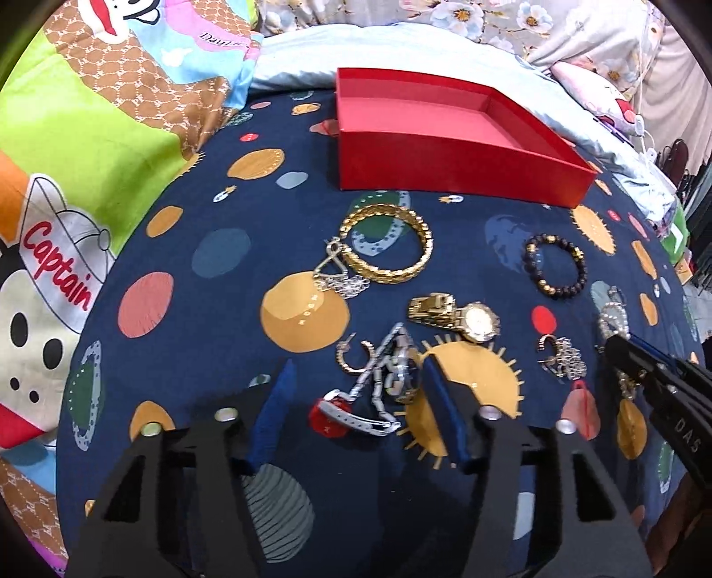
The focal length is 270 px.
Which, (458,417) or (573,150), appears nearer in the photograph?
(458,417)

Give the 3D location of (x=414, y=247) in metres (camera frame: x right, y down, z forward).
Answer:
(0.036, -0.026, 0.166)

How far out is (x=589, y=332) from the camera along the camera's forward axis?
137 mm

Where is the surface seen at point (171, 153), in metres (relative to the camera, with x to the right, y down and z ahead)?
(-0.193, -0.142, 0.212)

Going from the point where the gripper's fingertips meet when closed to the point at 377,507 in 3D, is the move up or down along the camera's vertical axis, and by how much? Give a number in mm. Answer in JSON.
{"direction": "down", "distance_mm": 58}

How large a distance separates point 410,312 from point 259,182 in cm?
15.8

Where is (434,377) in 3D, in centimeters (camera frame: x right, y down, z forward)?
(3.0, 3.4, 9.8)

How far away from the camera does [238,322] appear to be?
0.133 metres

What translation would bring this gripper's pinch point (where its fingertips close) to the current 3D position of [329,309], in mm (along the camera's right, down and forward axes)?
(-13, -24, 10)

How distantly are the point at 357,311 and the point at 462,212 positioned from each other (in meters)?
0.113

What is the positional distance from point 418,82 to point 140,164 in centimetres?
35.4

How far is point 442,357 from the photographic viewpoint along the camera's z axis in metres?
0.128

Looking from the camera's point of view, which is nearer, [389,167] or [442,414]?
[442,414]

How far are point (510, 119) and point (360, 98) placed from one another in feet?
0.688

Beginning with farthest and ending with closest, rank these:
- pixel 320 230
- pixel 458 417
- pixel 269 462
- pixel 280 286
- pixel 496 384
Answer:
pixel 320 230, pixel 280 286, pixel 496 384, pixel 269 462, pixel 458 417

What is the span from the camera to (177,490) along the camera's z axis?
0.163 ft

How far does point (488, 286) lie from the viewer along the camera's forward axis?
0.153 m

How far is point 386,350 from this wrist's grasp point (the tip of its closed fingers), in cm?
1.7

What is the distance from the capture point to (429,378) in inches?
4.06

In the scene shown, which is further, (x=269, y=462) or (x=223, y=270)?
(x=223, y=270)

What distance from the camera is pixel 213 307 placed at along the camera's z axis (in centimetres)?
13.7

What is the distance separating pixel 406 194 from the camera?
0.192 m

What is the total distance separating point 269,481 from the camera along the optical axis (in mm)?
92

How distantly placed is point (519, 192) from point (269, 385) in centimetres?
23.1

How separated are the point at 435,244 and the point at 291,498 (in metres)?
0.162

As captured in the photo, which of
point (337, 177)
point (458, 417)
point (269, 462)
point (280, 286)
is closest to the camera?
point (458, 417)

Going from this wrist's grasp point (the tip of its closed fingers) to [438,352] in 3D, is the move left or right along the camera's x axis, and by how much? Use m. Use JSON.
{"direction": "right", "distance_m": 0.041}
